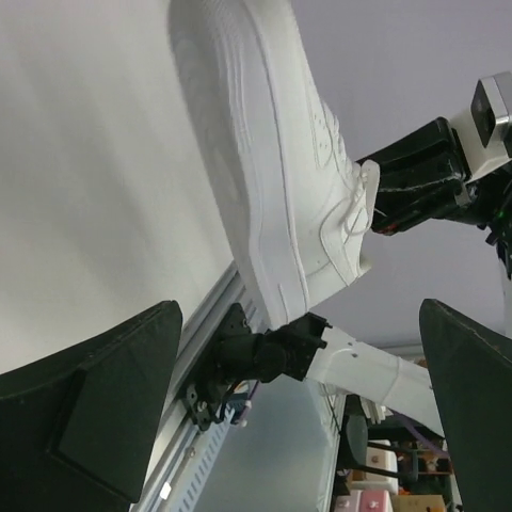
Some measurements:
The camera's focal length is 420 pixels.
How far away is the white sneaker from the hand's fingertips? In cm, please.
=> Around 13.2 cm to the white sneaker.
